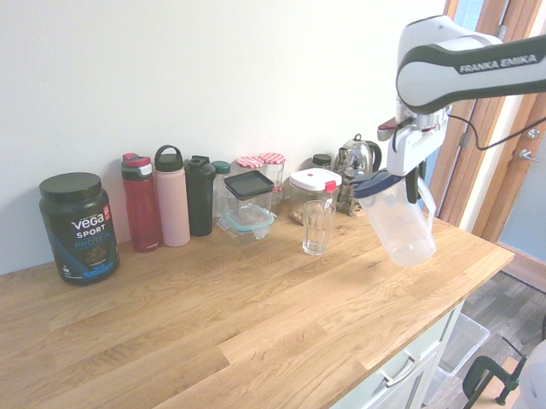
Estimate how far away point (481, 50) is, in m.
0.40
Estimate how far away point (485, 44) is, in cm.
47.9
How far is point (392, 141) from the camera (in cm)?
58.9
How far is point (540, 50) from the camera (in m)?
0.36
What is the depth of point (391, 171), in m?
0.62
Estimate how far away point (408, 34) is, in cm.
55.7
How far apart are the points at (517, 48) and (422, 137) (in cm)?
26.5
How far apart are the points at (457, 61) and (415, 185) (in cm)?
30.7
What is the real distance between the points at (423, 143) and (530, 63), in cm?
27.3
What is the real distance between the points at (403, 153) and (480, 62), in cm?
20.6
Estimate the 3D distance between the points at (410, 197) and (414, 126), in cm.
17.0
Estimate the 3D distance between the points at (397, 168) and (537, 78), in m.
0.26
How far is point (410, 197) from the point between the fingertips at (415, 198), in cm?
1.5
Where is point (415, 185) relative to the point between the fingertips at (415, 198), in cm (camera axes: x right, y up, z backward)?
-1.6, 2.6, 3.2
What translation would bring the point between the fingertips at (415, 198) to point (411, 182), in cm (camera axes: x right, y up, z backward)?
-2.2, 3.1, 3.0
